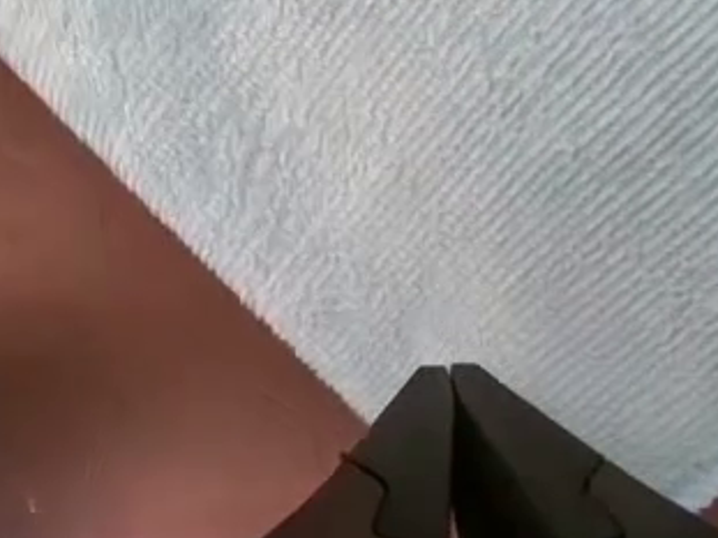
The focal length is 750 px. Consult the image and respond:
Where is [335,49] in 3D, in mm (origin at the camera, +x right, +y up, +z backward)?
(-4, 35, -119)

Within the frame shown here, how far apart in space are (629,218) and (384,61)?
0.146 ft

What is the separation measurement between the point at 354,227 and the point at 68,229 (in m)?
0.064

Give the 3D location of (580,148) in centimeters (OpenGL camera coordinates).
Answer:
(3.3, 1.8, -11.1)

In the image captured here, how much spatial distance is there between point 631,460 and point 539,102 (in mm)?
62

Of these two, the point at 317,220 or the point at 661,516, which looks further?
the point at 317,220

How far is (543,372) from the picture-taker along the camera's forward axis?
0.126 m

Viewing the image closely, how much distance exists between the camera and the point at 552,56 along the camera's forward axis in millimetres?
107

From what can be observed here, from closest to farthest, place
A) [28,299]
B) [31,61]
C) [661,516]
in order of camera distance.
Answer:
1. [661,516]
2. [31,61]
3. [28,299]

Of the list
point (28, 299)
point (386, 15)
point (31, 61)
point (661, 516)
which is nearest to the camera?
point (661, 516)

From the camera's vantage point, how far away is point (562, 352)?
12.3 centimetres

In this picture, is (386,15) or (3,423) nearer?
(386,15)

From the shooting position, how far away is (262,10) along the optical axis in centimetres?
12.1

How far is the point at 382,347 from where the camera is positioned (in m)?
0.137

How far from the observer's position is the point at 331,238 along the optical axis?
5.21 inches

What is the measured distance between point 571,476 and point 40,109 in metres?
0.122

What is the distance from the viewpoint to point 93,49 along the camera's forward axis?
0.136 meters

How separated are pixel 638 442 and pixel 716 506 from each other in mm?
19

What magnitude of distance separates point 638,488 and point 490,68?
0.218 ft

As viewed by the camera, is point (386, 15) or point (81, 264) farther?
point (81, 264)

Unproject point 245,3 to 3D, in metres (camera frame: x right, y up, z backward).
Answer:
(-0.018, 0.043, -0.122)

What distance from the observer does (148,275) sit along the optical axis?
15.1 cm

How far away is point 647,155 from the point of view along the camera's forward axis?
10.7 cm
